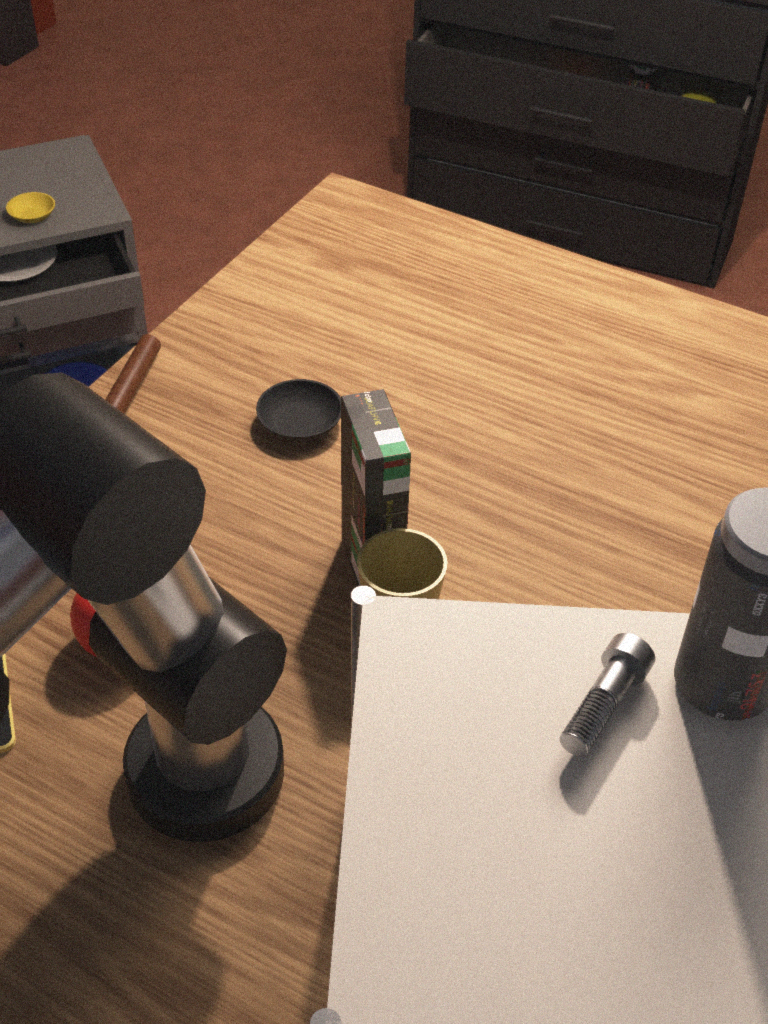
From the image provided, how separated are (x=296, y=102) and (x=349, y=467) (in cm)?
242.1

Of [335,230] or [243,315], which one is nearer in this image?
[243,315]

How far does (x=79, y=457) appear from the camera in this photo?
0.726 meters

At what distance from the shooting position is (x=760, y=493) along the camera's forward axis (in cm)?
74.8

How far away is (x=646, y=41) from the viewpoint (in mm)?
2500

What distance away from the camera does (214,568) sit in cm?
123.8

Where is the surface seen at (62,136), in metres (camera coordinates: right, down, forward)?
(-0.794, -0.927, 3.206)

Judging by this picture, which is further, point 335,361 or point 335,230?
point 335,230

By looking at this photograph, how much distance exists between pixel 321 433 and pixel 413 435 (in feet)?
0.332

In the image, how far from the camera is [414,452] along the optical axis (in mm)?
1355

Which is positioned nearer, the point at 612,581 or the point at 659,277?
the point at 612,581

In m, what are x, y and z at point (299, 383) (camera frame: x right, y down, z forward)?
(-0.091, -0.138, 1.397)

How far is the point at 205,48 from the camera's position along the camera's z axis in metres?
3.537

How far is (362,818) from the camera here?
768 millimetres

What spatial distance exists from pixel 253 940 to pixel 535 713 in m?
0.318

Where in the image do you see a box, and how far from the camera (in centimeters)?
(371, 471), 108.7 centimeters

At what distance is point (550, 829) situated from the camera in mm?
766

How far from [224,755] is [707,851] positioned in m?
0.399
